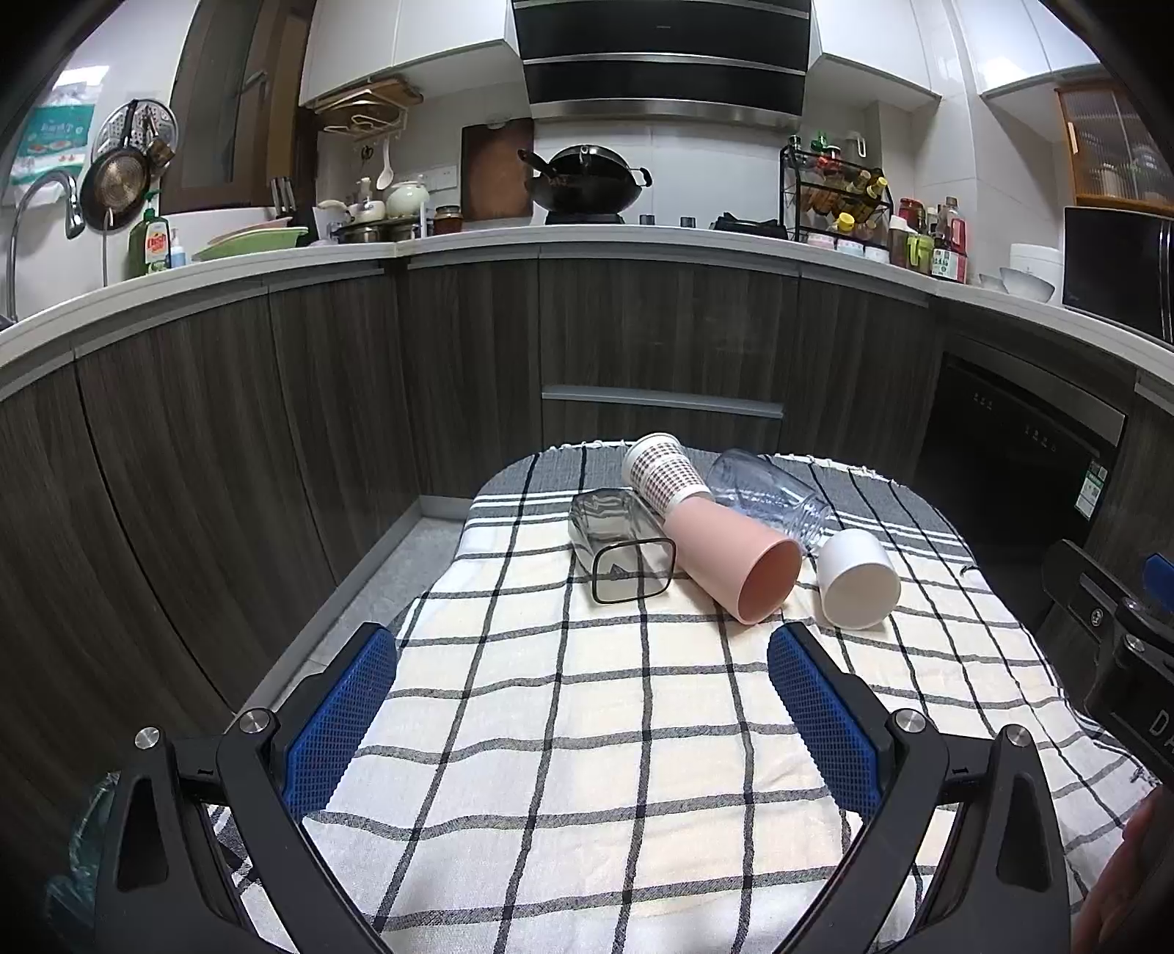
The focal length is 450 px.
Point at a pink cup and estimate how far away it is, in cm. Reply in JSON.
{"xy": [731, 555], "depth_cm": 31.3}
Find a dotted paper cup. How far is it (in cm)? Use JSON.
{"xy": [658, 468], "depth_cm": 45.4}
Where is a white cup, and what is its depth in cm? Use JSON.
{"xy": [858, 577], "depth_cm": 29.4}
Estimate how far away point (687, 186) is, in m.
1.23
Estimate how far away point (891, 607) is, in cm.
29.5
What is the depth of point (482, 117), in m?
1.17
